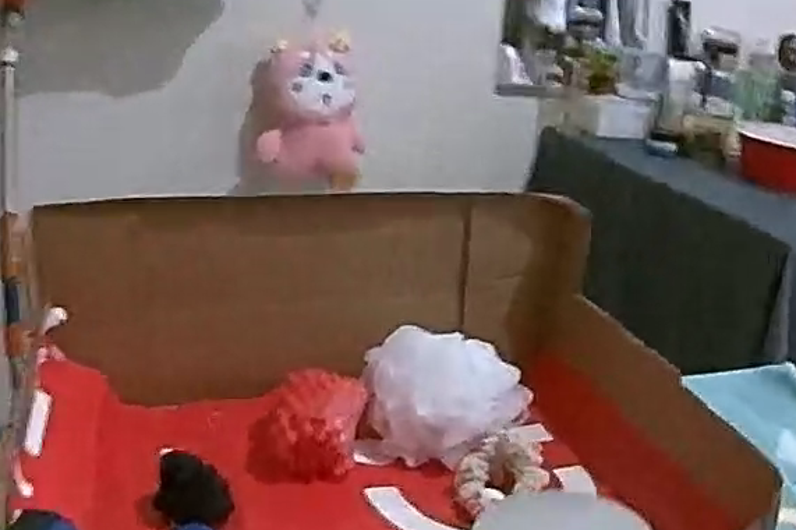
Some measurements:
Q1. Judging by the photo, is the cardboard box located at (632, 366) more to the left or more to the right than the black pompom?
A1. Right.

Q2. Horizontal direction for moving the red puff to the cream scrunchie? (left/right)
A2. Right.

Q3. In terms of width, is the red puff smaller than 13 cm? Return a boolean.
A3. True

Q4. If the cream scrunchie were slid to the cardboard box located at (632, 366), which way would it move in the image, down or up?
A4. Up.

